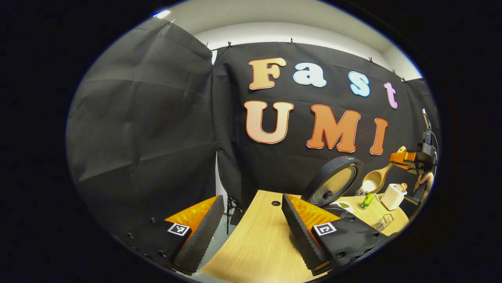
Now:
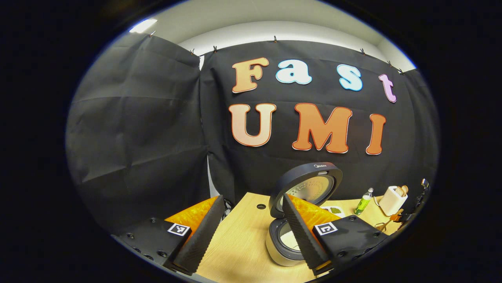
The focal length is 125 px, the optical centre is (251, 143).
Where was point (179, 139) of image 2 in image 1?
[191, 133]
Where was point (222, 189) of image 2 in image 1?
[229, 187]
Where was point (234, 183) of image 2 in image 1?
[242, 181]
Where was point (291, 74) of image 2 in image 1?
[308, 76]
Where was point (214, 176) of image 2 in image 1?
[222, 174]
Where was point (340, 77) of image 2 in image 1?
[351, 83]
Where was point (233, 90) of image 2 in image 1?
[251, 87]
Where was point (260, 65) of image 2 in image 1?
[278, 64]
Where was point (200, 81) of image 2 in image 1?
[213, 75]
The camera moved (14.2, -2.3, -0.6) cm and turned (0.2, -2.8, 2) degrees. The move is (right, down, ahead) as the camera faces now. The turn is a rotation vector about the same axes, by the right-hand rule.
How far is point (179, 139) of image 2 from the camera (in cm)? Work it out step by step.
Match in image 1: (191, 133)
Lens distortion: too large to triangulate
Depth by eye: about 73.7 cm
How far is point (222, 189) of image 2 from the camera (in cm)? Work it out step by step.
Match in image 1: (229, 187)
Lens distortion: too large to triangulate
Depth by eye: about 110.7 cm
